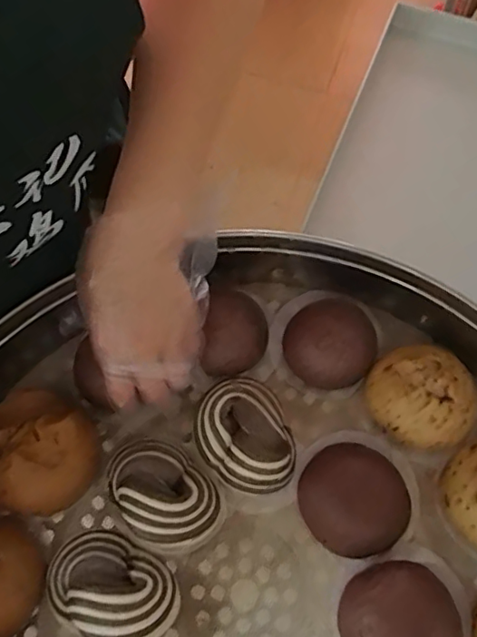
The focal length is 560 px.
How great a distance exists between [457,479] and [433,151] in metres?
0.417

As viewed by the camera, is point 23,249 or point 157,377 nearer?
point 23,249

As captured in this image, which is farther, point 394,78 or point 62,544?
point 394,78

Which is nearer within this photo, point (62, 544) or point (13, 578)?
point (13, 578)

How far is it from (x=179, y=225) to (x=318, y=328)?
5.55 inches

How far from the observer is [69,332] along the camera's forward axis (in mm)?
469

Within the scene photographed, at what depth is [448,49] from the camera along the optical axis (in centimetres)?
63.0

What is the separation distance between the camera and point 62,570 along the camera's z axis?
403 mm

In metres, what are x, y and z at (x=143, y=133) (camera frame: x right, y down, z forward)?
(-0.061, -0.118, 0.358)

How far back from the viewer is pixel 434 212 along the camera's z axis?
673mm

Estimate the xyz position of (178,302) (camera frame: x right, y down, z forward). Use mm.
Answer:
(-43, -12, 404)

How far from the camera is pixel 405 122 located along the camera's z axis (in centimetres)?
67.0

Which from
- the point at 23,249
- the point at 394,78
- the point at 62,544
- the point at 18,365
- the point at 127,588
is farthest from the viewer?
the point at 394,78

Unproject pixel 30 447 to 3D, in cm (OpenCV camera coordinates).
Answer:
(-15.0, 9.3, 40.7)

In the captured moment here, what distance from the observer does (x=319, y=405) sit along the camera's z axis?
0.473 m

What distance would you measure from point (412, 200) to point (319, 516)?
42.9 cm

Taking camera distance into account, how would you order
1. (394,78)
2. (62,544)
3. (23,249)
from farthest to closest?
(394,78), (62,544), (23,249)

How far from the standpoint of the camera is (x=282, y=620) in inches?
15.86

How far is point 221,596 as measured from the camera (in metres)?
0.413

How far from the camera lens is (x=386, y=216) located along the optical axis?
695 mm

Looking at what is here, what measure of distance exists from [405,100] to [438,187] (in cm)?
11.1

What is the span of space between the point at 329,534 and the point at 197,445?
0.119m

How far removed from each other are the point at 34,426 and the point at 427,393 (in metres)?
0.289
